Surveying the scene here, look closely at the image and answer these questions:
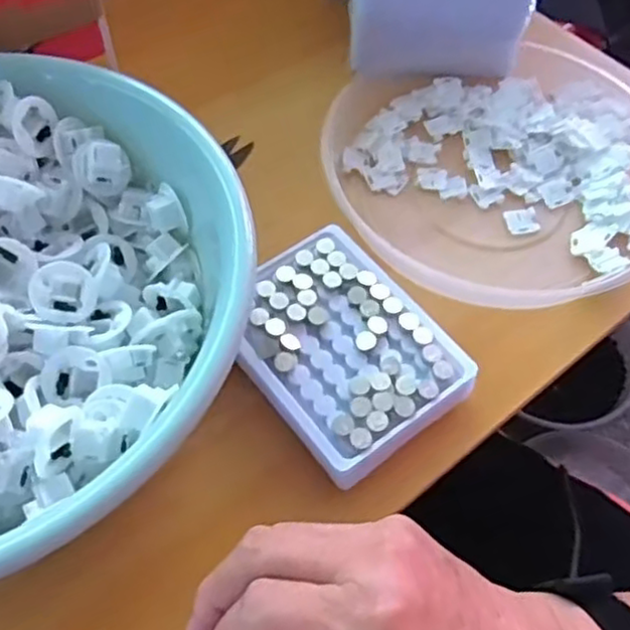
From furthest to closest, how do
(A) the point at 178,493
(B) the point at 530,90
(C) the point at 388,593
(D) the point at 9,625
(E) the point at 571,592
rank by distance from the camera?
(B) the point at 530,90
(A) the point at 178,493
(D) the point at 9,625
(E) the point at 571,592
(C) the point at 388,593

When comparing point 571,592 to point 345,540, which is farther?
point 571,592

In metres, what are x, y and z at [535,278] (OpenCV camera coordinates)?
(0.151, -0.025, 0.474)

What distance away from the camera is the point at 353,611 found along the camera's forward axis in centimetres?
23.3

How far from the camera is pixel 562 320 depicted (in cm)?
47.4

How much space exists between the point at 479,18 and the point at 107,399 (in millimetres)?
406

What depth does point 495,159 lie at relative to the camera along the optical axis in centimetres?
53.3

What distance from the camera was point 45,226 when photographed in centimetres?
42.5

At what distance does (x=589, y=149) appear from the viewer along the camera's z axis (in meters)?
0.528

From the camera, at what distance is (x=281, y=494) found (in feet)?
1.317

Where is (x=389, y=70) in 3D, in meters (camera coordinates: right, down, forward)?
(0.061, -0.199, 0.566)

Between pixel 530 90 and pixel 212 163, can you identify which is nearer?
pixel 212 163

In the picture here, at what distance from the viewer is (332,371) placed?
40.5cm

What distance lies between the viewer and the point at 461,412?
1.410 feet

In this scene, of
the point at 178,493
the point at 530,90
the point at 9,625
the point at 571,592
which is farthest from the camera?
the point at 530,90

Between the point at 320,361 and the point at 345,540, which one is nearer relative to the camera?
the point at 345,540

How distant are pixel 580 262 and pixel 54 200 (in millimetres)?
350

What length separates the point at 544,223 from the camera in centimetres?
50.7

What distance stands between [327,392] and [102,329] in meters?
0.130

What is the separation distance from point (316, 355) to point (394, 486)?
3.44 inches

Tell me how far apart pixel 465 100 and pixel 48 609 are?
1.503 feet

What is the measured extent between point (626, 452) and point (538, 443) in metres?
0.130

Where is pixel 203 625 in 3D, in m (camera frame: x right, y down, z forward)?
(-0.042, 0.117, 0.265)
